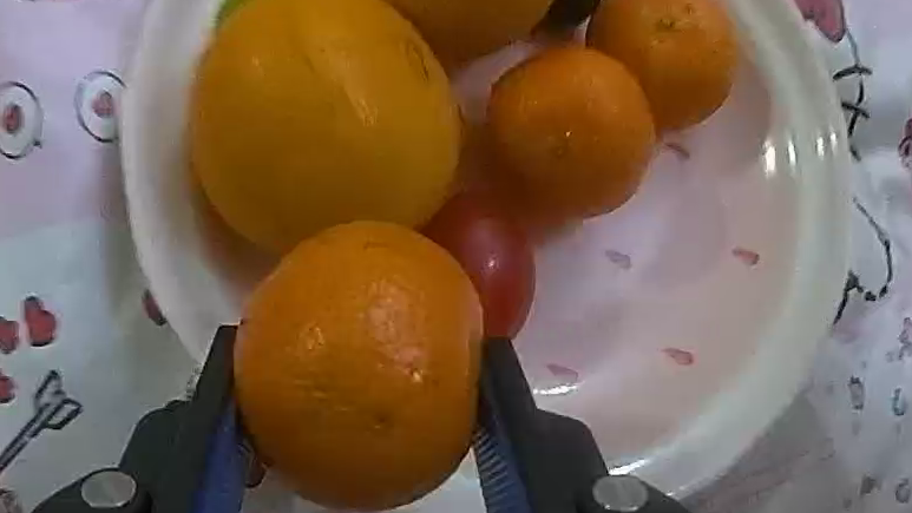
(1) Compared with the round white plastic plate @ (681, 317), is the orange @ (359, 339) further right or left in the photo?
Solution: Left.
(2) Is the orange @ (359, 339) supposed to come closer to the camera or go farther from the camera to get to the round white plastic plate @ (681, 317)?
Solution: Farther.
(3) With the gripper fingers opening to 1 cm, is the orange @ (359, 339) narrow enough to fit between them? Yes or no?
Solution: No.
